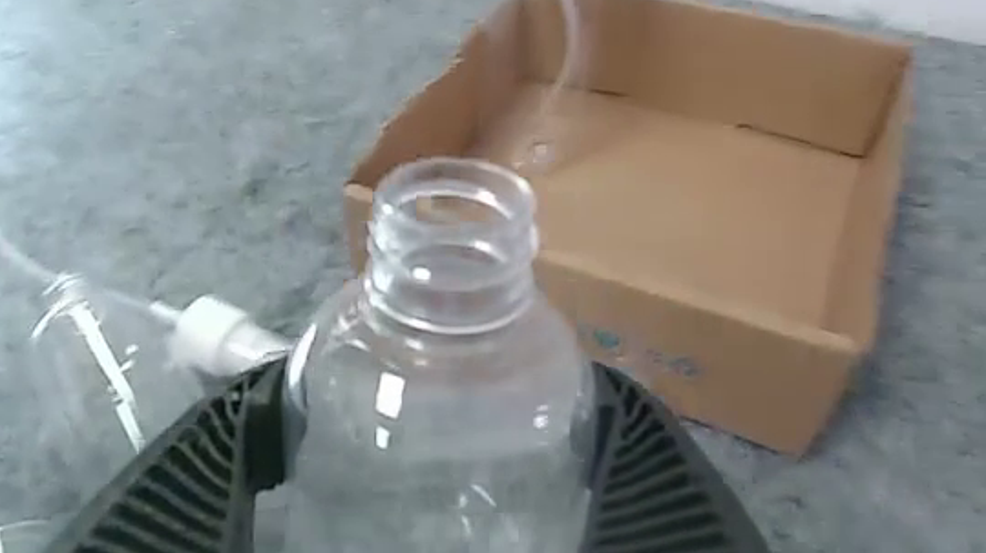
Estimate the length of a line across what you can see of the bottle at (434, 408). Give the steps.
True size ≈ 4.4 cm
Edges: (285, 408), (594, 408)
Apparent size = 594 − 285 = 309 px
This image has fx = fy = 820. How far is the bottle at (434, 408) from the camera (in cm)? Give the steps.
Distance from the camera = focal length × true size / apparent size = 820 × 4.4 / 309 = 11.7 cm
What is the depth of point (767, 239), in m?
0.35
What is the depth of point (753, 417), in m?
0.26
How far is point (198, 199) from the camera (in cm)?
37.7
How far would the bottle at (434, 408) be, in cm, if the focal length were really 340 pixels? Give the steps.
Distance from the camera = focal length × true size / apparent size = 340 × 4.4 / 309 = 4.8 cm
